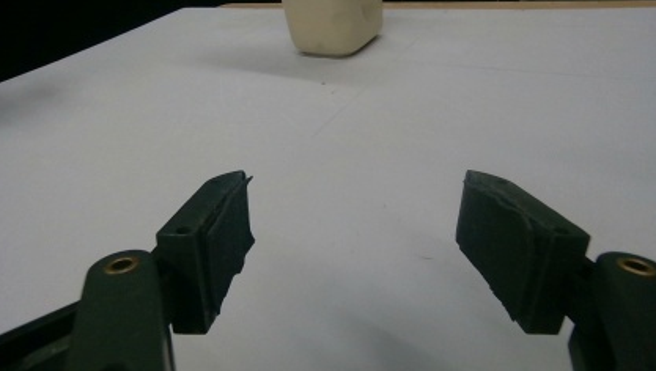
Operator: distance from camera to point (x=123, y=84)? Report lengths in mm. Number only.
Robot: 388
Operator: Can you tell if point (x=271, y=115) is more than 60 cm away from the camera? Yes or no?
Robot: no
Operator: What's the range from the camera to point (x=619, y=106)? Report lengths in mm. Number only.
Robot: 211
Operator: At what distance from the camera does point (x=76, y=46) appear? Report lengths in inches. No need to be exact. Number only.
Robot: 25
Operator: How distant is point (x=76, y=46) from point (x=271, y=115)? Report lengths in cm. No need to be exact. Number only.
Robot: 60
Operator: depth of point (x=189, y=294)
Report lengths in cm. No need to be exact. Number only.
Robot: 7
